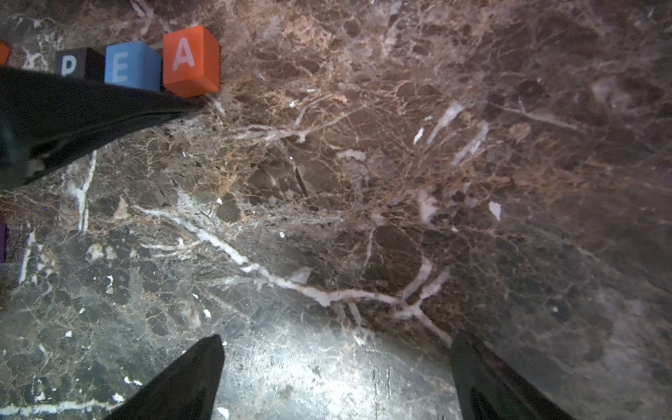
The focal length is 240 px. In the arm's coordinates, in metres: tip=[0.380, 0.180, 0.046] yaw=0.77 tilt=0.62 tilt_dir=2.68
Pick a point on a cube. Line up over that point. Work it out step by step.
Cube: pixel (80, 63)
Going straight down, the gripper lands at: (347, 324)
Error right in the image ≈ -0.179 m
Error up in the image ≈ 0.151 m
Image right, in the arm's axes = (cos(yaw), sin(yaw)) = (cos(0.77), sin(0.77)) = (0.718, 0.696)
Image up, in the arm's axes = (-sin(yaw), cos(yaw)) = (-0.696, 0.718)
Move = error right · image right + error up · image up = -0.179 · (0.718, 0.696) + 0.151 · (-0.696, 0.718) = (-0.234, -0.016) m
New position = tip + move = (0.380, 0.180) + (-0.234, -0.016) = (0.146, 0.164) m
Length of the move = √((-0.234)² + (-0.016)²) = 0.235 m
Lined up already (within 0.02 m)? 0.235 ≥ 0.02, so no
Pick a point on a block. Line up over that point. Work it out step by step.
Block: pixel (190, 46)
Going straight down, the gripper lands at: (347, 324)
Error right in the image ≈ -0.091 m
Error up in the image ≈ 0.148 m
Image right, in the arm's axes = (cos(yaw), sin(yaw)) = (cos(0.77), sin(0.77)) = (0.718, 0.696)
Image up, in the arm's axes = (-sin(yaw), cos(yaw)) = (-0.696, 0.718)
Move = error right · image right + error up · image up = -0.091 · (0.718, 0.696) + 0.148 · (-0.696, 0.718) = (-0.168, 0.043) m
New position = tip + move = (0.380, 0.180) + (-0.168, 0.043) = (0.212, 0.223) m
Length of the move = √((-0.168)² + 0.043²) = 0.173 m
Lined up already (within 0.02 m)? 0.173 ≥ 0.02, so no
